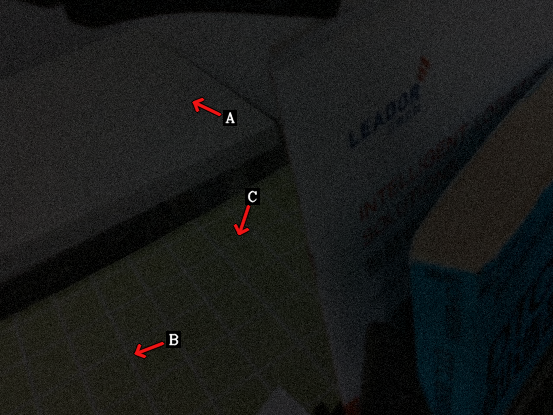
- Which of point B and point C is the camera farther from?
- I think point C.
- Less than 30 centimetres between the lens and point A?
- No
